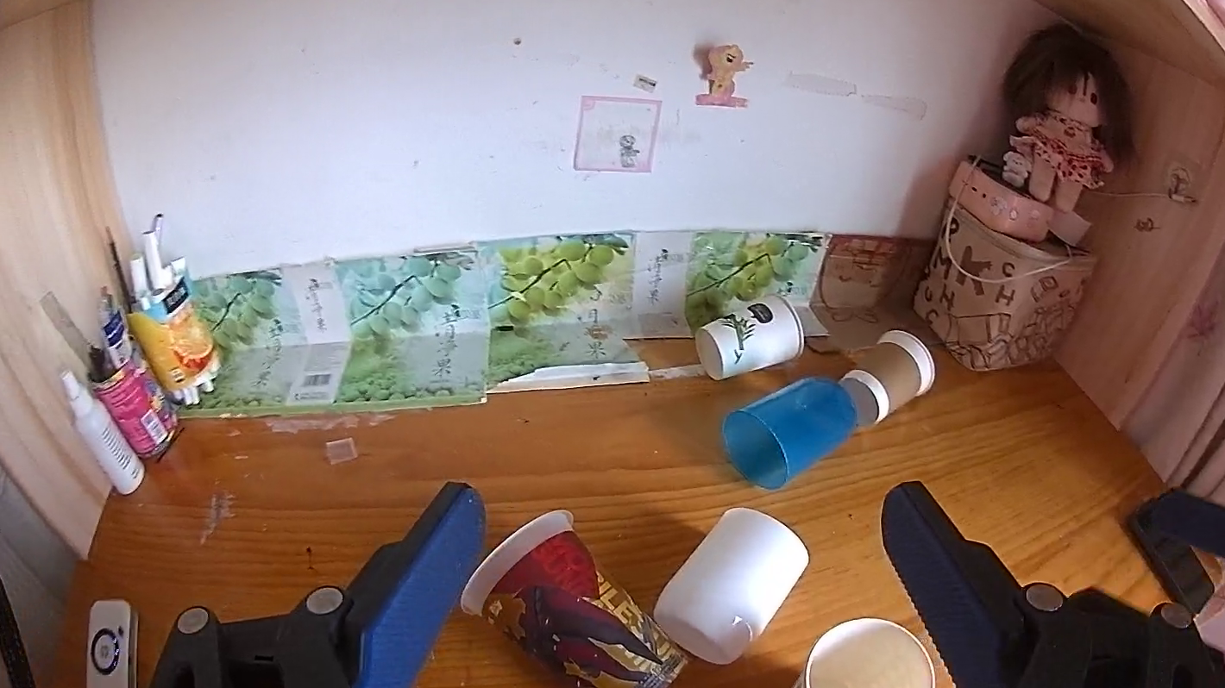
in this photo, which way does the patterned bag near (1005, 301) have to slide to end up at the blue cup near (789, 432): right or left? left
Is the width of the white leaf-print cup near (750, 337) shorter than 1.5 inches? no
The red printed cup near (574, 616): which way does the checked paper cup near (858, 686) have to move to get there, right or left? left
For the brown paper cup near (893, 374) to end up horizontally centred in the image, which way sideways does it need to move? left
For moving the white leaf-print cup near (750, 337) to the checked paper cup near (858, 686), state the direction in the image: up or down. down
